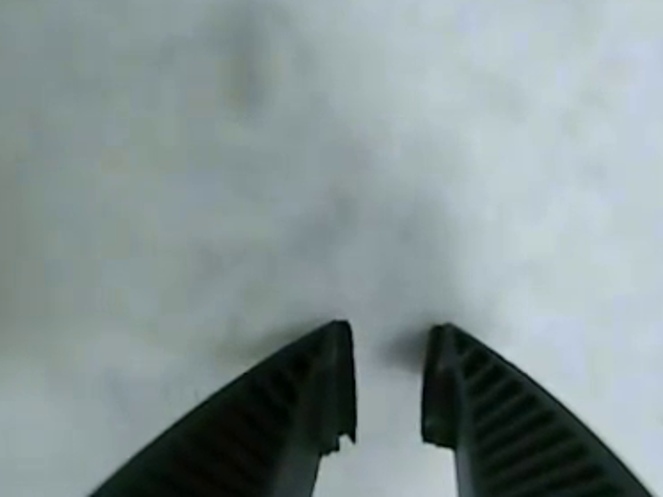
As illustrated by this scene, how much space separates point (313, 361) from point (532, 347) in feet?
0.111

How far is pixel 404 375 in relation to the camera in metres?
0.123

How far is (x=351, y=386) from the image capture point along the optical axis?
119 mm

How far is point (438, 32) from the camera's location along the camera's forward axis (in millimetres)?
106

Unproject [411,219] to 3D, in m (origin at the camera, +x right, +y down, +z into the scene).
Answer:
(0.012, -0.004, 0.115)

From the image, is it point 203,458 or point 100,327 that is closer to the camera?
point 203,458

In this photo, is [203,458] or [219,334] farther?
[219,334]

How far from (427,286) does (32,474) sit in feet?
0.231

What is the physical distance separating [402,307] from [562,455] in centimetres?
3.4

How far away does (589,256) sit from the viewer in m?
0.115

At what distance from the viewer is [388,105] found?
11.0 cm

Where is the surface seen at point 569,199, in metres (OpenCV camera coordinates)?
(0.034, -0.007, 0.113)

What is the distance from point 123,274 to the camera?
0.396ft

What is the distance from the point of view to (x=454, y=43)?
0.107 metres

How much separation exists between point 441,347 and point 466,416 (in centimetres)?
1.3

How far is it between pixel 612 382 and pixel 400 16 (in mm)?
64

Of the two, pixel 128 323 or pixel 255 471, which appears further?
pixel 128 323

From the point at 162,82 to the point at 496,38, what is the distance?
0.045m

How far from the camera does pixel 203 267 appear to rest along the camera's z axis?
12.0 cm

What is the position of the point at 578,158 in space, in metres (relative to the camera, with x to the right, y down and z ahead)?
(0.035, -0.013, 0.111)

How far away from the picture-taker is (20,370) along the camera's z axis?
127mm
